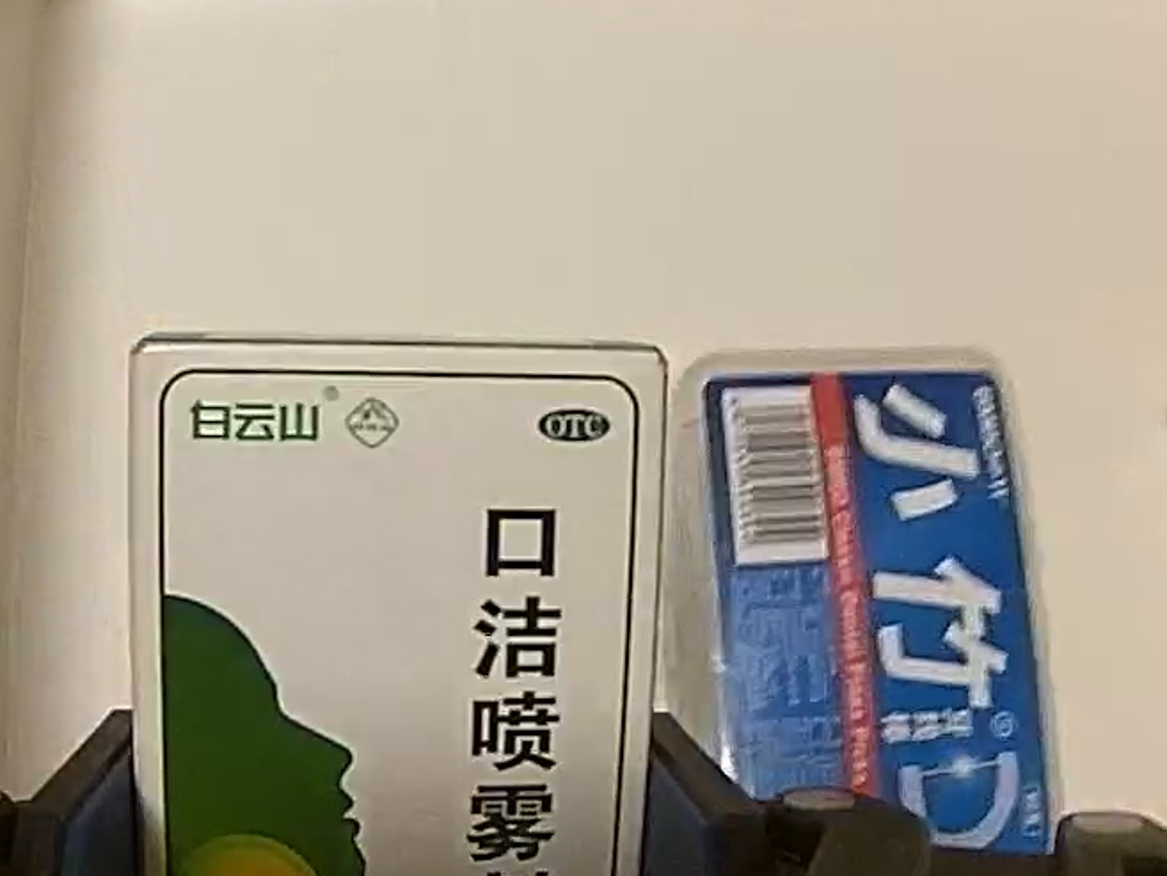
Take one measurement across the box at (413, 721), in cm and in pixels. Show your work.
Actual span: about 5.2 cm
Edges: (135, 717), (646, 725)
Span in the image = sqrt((646 - 135)^2 + (725 - 717)^2) = 511 px
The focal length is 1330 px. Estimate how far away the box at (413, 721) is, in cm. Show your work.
Depth = focal length * actual span / span in the image = 1330 * 5.2 / 511 = 13.5 cm
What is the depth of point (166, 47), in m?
0.259
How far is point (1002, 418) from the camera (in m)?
0.188
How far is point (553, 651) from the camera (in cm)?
13.1
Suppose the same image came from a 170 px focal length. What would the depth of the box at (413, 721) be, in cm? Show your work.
Depth = focal length * actual span / span in the image = 170 * 5.2 / 511 = 1.7 cm
